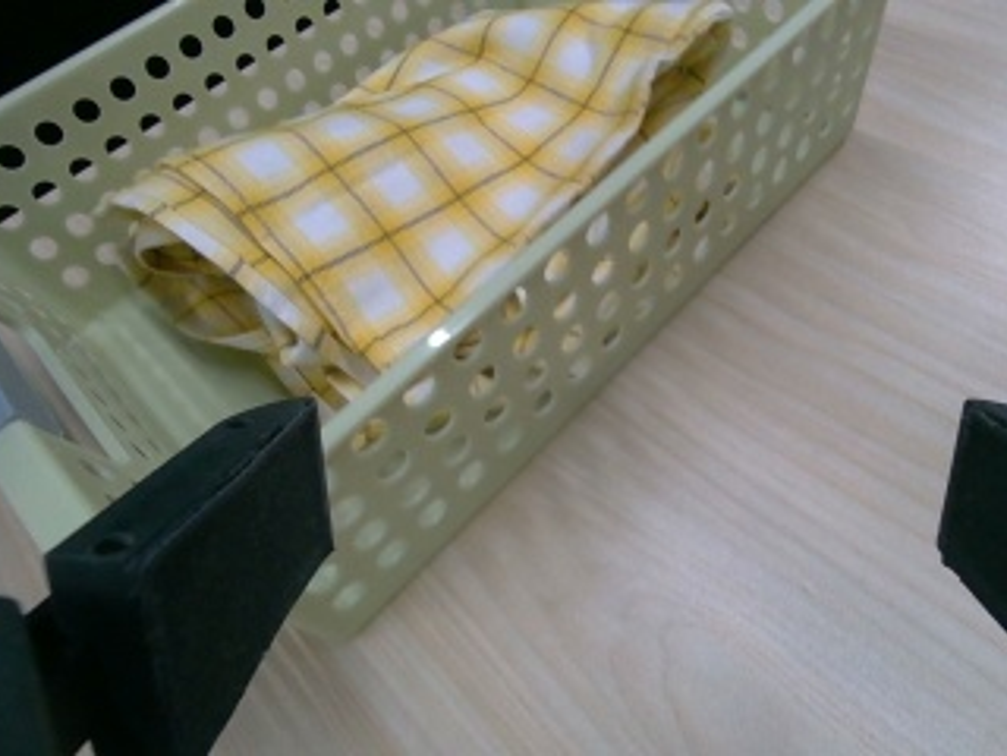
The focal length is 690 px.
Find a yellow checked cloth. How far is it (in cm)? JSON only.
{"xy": [331, 225], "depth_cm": 21.8}
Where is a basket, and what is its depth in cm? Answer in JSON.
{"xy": [86, 392], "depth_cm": 20.3}
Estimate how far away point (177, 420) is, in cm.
24.7
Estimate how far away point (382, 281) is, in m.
0.218
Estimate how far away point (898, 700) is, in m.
0.166
